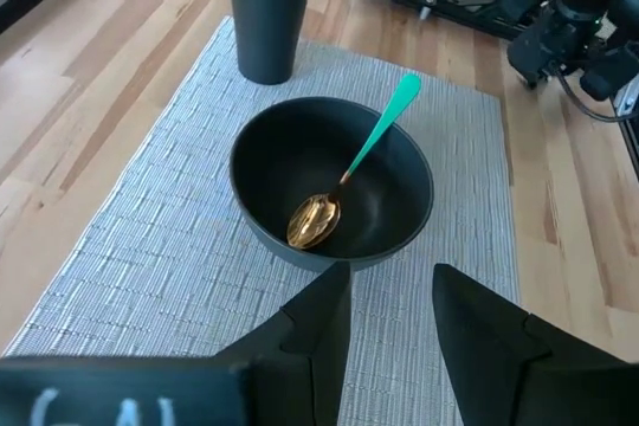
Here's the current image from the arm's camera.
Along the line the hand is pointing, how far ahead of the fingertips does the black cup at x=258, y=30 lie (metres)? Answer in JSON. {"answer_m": 0.31}
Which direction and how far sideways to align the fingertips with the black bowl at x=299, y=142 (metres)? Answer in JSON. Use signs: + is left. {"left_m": 0.07}
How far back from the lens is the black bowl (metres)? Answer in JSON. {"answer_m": 0.34}
